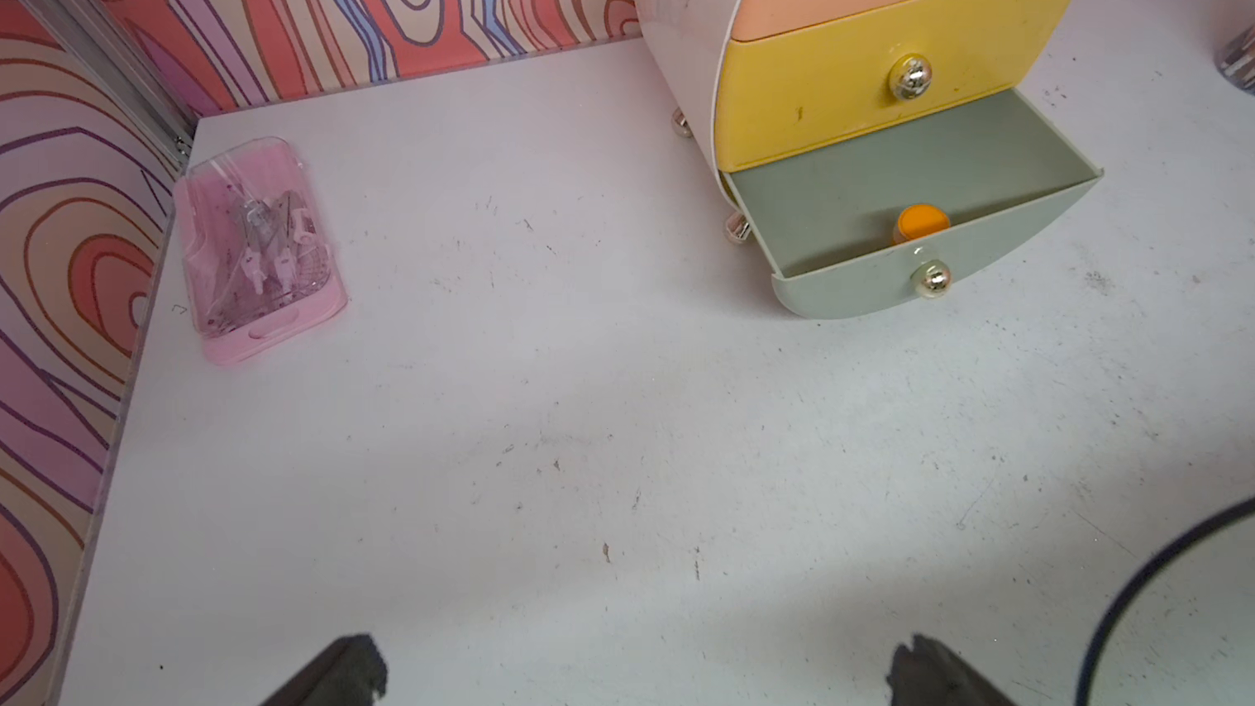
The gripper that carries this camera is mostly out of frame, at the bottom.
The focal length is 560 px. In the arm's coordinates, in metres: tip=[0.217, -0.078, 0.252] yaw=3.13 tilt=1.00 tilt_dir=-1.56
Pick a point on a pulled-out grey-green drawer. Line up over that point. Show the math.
Pulled-out grey-green drawer: pixel (910, 161)
Spot straight below the gripper: (651, 695)
Gap right in the picture: about 0.187 m
Gap up in the picture: about 0.297 m
Picture right, in the arm's axes = (cos(yaw), sin(yaw)) = (cos(3.13), sin(3.13)) = (-1.000, 0.012)
Picture up, in the arm's axes = (-sin(yaw), cos(yaw)) = (-0.012, -1.000)
Move = gap right * picture right + gap up * picture up = 0.187 * (-1.000, 0.012) + 0.297 * (-0.012, -1.000) = (-0.191, -0.295) m
New position = tip + move = (0.217, -0.078) + (-0.191, -0.295) = (0.026, -0.373) m
Length of the move = sqrt((-0.191)^2 + (-0.295)^2) = 0.351 m
Lined up already (within 0.02 m)? 0.351 >= 0.02, so no
